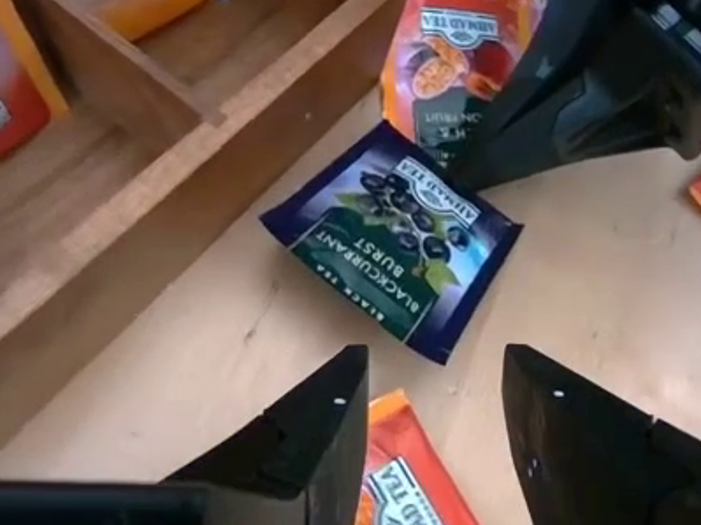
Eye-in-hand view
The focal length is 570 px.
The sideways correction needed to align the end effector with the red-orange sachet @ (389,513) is 0.4 centimeters to the left.
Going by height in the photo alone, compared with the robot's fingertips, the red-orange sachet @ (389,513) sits lower.
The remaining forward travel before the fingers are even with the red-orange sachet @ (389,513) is 2.6 centimeters.
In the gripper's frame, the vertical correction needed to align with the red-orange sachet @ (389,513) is 5.9 centimeters down.
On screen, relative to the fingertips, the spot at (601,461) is lower.
